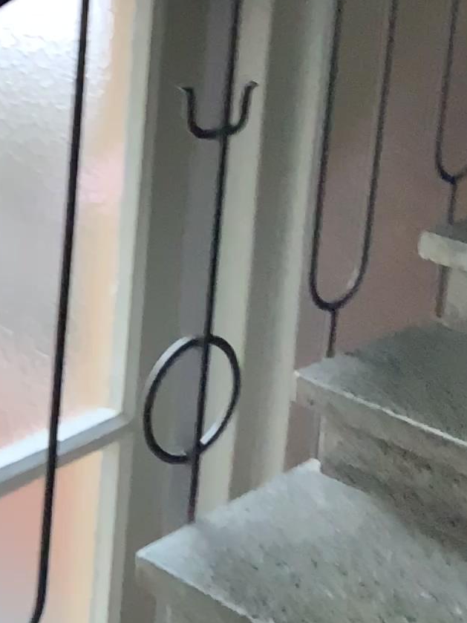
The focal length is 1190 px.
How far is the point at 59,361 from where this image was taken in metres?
1.47

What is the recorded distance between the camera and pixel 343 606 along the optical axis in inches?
59.5

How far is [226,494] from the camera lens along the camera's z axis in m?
2.26

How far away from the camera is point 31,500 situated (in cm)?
154

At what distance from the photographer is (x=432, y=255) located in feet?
6.36

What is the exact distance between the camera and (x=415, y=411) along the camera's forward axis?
1.68 metres

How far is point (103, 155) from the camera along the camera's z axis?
209 cm

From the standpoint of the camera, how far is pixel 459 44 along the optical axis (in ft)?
7.84

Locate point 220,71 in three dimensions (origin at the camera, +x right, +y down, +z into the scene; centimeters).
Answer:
(-2, -30, 149)

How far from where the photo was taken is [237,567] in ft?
5.19
